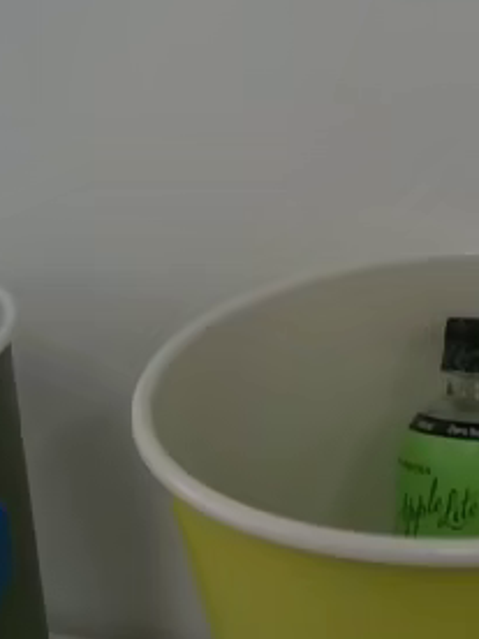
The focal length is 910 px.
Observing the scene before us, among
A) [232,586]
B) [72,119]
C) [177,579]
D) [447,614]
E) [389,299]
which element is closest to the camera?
[447,614]

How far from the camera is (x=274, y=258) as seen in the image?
40.7 cm

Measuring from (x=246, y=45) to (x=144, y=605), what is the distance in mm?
317

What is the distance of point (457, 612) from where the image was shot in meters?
0.198

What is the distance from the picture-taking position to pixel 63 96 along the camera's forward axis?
1.360 ft

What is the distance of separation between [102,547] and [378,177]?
0.269m

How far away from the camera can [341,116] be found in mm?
366

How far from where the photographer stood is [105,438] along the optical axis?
1.593 ft

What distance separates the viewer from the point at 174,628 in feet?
1.722

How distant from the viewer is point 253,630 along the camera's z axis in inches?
9.53

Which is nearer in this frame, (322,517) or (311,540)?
(311,540)

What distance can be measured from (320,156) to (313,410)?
0.346ft

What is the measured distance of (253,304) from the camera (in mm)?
352

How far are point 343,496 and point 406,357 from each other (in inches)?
2.48

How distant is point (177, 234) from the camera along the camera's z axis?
1.376ft

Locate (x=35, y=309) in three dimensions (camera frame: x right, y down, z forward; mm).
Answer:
(-100, -6, 469)

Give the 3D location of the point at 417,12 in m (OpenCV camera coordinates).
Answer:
(0.069, -0.119, 0.339)

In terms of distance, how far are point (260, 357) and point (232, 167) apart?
9.1cm

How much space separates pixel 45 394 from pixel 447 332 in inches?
9.04

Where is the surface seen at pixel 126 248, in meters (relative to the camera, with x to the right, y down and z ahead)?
(-0.052, -0.034, 0.433)

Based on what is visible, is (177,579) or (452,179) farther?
(177,579)

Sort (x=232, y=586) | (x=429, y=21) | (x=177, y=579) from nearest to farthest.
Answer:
(x=232, y=586) < (x=429, y=21) < (x=177, y=579)
